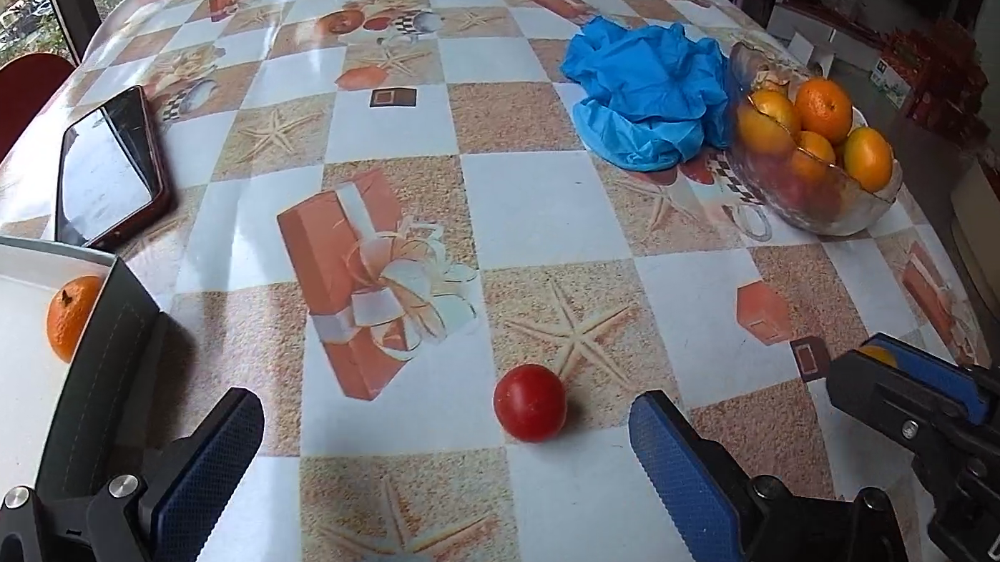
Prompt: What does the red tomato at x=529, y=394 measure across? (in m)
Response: approximately 0.021 m

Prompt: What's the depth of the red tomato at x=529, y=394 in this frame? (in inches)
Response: approximately 4.6 in

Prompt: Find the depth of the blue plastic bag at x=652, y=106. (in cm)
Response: approximately 19.0 cm

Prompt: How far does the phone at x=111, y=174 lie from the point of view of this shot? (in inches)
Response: approximately 7.6 in

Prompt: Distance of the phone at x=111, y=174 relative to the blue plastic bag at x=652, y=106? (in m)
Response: approximately 0.290 m

